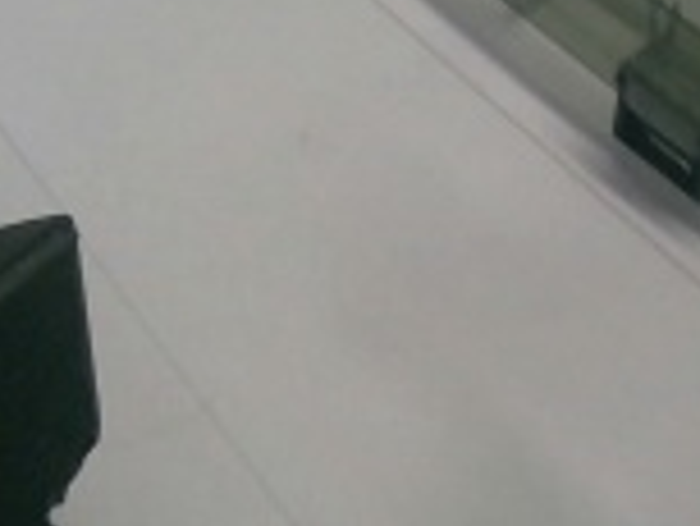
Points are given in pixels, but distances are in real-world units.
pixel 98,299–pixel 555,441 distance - 10 cm
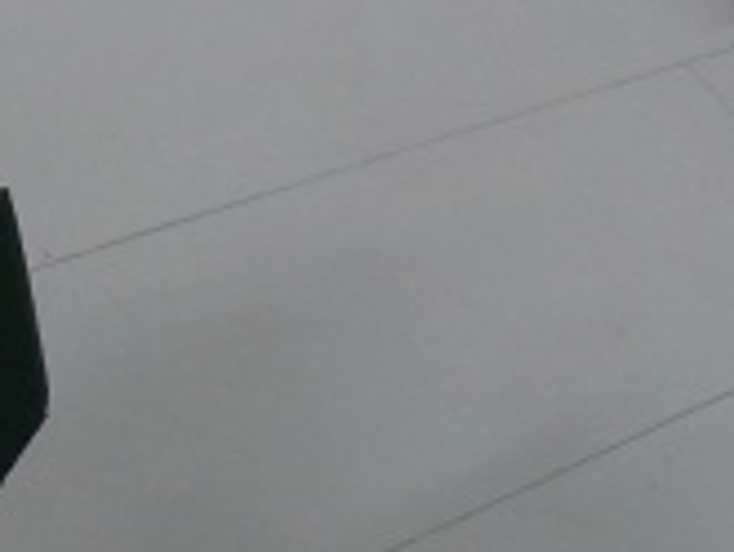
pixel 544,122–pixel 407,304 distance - 7 cm
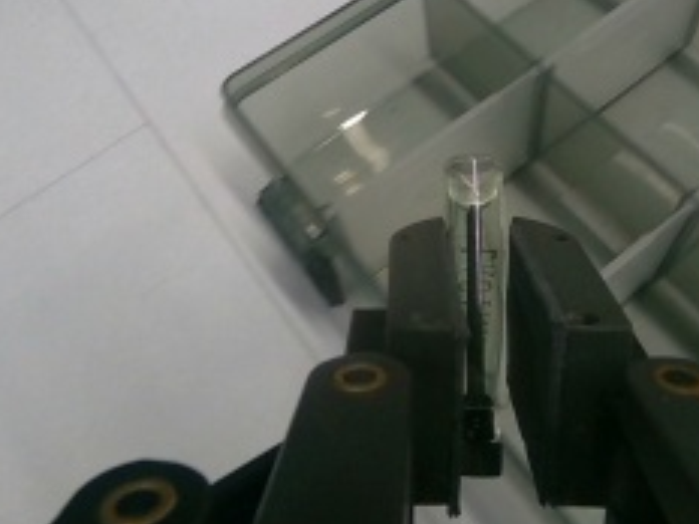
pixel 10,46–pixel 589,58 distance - 20 cm
